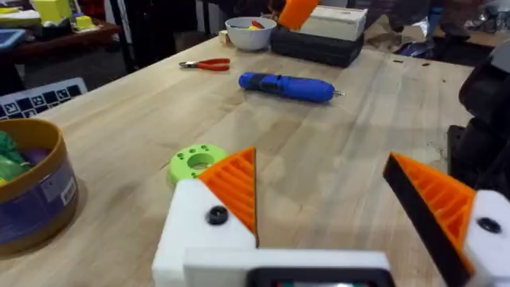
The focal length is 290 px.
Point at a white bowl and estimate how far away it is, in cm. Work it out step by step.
Location: (251, 32)
Endpoints: (227, 34), (270, 34)
Size in the image = 270 − 227 = 43 px
True size ≈ 12.5 cm
Depth = focal length × true size ÷ size in the image = 290 × 12.5 ÷ 43 = 84.3 cm
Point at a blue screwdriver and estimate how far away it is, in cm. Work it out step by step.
Location: (288, 86)
Endpoints: (238, 78), (339, 94)
Size in the image = √((339 − 238)² + (94 − 78)²) = 102 px
True size ≈ 22.7 cm
Depth = focal length × true size ÷ size in the image = 290 × 22.7 ÷ 102 = 64.5 cm
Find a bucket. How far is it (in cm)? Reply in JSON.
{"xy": [29, 187], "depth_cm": 28.5}
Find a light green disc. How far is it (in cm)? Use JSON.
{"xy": [196, 162], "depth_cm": 43.6}
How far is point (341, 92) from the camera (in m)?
0.656
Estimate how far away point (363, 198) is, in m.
0.393
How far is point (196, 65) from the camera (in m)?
0.764
